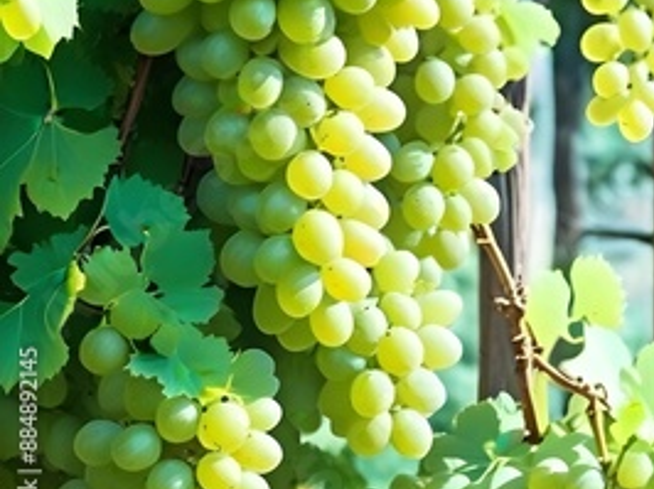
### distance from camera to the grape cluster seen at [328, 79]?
4.1 ft

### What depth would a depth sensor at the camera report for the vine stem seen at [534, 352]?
4.6 ft

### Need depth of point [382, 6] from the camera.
4.1 ft

